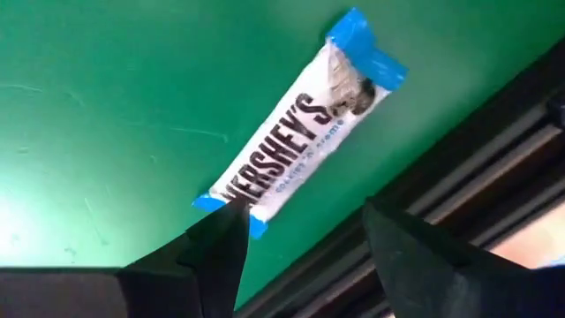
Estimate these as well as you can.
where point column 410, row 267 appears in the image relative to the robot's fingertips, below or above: below
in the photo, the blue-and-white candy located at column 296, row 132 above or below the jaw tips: above
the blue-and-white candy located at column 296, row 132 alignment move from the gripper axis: 0.006 m left; 0.028 m up
